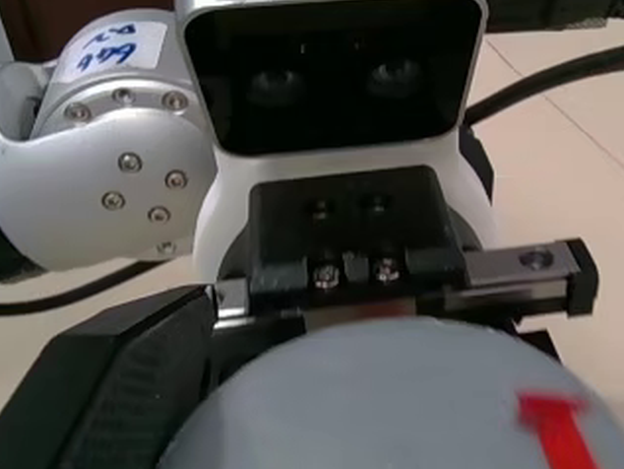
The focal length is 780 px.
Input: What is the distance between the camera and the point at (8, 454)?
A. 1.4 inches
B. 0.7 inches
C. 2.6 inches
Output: C
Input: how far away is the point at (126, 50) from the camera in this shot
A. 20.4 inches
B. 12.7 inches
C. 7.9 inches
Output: C
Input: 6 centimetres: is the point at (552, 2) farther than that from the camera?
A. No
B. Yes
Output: B
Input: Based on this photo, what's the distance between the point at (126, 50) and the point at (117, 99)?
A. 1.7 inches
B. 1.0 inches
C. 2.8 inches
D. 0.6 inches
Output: D
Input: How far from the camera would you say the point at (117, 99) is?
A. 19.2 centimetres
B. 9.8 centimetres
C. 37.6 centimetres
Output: A
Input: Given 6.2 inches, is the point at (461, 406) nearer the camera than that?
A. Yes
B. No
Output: A
